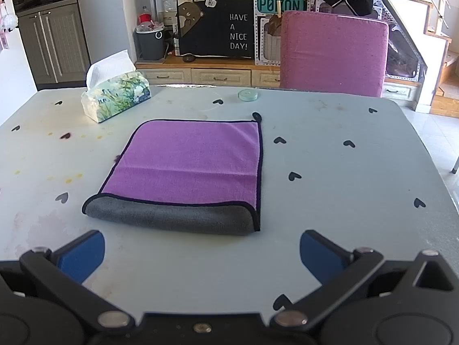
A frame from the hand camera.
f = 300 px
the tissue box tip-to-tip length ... 0.19 metres
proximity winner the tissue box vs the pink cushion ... The tissue box
